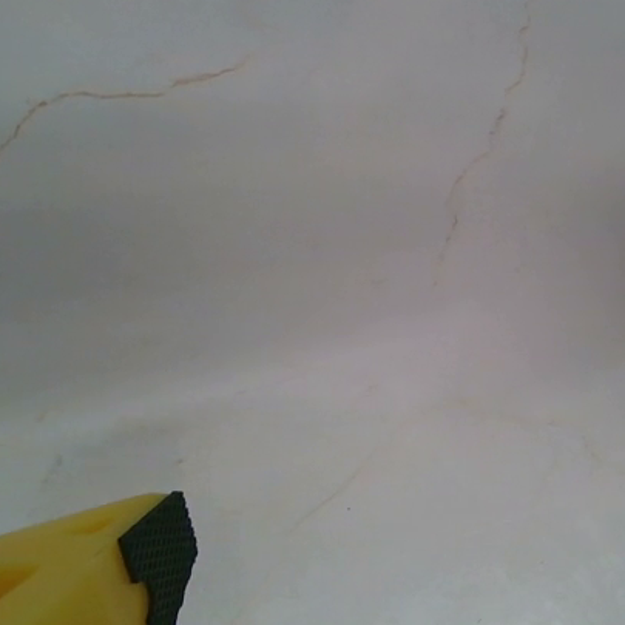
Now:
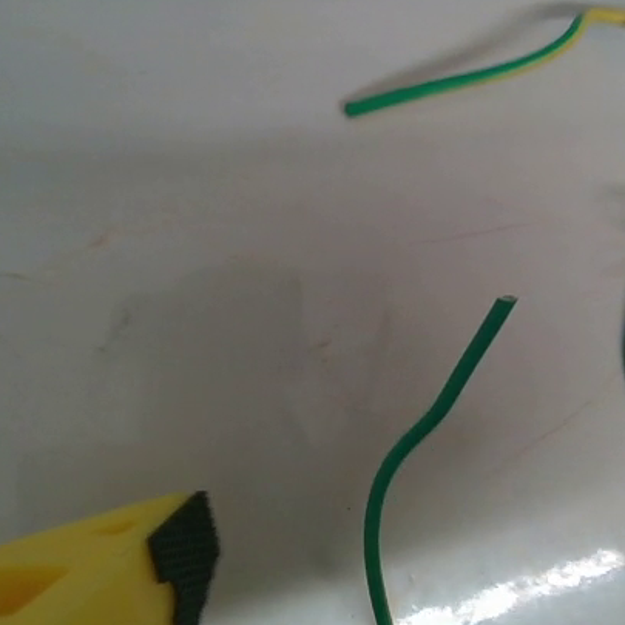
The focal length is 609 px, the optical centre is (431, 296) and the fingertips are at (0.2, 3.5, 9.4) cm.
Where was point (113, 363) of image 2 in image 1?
[51, 489]
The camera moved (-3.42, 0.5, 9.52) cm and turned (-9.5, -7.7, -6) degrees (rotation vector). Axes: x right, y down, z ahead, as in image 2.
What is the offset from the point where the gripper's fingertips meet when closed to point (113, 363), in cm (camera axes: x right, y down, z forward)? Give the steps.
Same point in image 1: (51, 489)
Lens distortion: too large to triangulate
Estimated depth: about 10.2 cm
Right of the camera = (x - centre x) * depth / focal length = (113 - 431) * 10.2 / 609 = -5.3 cm
Down from the camera = (y - centre y) * depth / focal length = (363 - 296) * 10.2 / 609 = 1.1 cm
Offset = (right, down, depth) - fingertips = (-5.3, 1.1, 10.2) - (0.2, 3.5, 9.4) = (-5.5, -2.4, 0.8) cm
Would closing now pinch that exact spot? no
